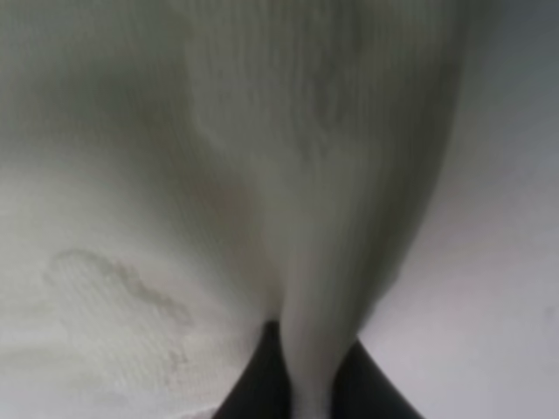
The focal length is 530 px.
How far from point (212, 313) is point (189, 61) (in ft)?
0.187

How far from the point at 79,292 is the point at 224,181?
0.045m

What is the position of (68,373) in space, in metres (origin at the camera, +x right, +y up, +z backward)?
(-0.053, -0.042, -0.135)

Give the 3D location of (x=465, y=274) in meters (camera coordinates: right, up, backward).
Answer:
(0.040, -0.014, -0.113)

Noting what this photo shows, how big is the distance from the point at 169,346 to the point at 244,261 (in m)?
0.031

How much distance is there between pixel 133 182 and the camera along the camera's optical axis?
0.354ft

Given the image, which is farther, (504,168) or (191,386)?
(191,386)

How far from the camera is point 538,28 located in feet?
0.292

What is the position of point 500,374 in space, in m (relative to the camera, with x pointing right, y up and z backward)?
(0.051, -0.039, -0.125)

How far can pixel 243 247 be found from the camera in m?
0.114

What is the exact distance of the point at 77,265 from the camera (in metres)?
0.119

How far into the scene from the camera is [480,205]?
0.105 metres

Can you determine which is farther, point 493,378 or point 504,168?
point 493,378

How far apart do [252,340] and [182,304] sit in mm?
18

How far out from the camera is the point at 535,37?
3.53 inches

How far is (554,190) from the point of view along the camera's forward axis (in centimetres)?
10.3

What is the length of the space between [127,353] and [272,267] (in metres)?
0.044

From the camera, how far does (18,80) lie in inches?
3.89

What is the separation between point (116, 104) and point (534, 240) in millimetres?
86

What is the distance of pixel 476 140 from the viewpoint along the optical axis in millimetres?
99

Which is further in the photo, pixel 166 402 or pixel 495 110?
pixel 166 402
